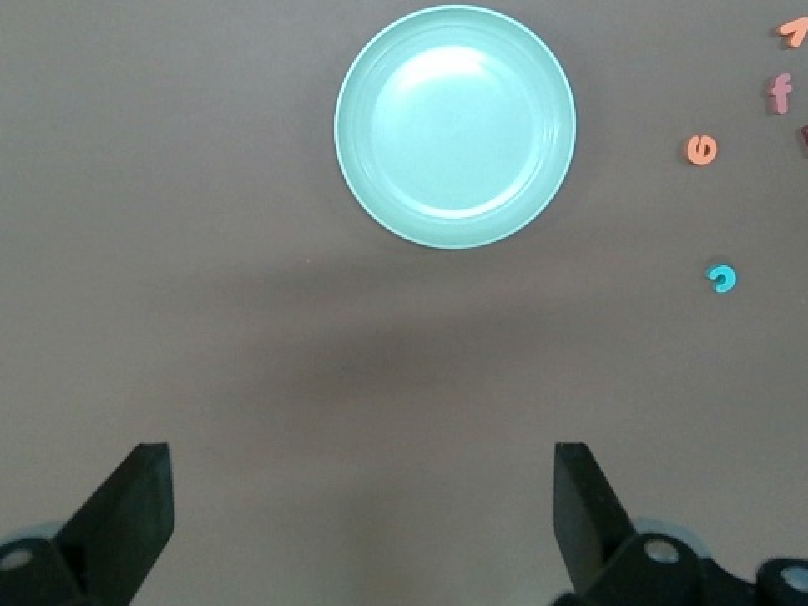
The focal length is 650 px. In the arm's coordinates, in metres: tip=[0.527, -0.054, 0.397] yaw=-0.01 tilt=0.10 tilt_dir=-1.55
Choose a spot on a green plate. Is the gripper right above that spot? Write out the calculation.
Green plate: pixel (454, 126)
Where the gripper would land: (392, 199)
Offset right in the picture ≈ 0.053 m
Offset up in the picture ≈ 0.060 m
Picture right, in the arm's axes = (cos(yaw), sin(yaw)) = (cos(-0.01), sin(-0.01)) = (1.000, -0.010)
Picture up, in the arm's axes = (-sin(yaw), cos(yaw)) = (0.010, 1.000)
Move = offset right × picture right + offset up × picture up = 0.053 × (1.000, -0.010) + 0.060 × (0.010, 1.000) = (0.054, 0.059) m
Goal = tip + move = (0.527, -0.054) + (0.054, 0.059) = (0.581, 0.005) m
Distance to move = √(0.054² + 0.059²) = 0.080 m
Lined up (within 0.02 m)? 0.080 ≥ 0.02, so no
